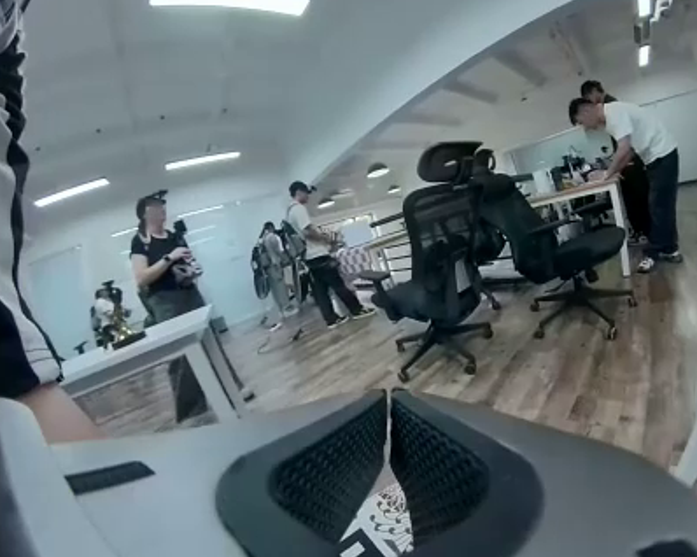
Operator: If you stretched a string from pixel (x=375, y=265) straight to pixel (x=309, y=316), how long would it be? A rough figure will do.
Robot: roughly 1.8 meters
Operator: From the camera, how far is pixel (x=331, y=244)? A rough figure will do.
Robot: roughly 2.9 meters
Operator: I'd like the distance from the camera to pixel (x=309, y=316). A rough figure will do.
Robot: roughly 3.8 meters
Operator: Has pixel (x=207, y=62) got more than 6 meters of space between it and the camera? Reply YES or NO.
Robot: NO
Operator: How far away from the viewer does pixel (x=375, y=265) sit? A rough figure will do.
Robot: roughly 2.3 meters
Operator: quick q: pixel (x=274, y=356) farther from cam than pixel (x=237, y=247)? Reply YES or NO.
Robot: NO
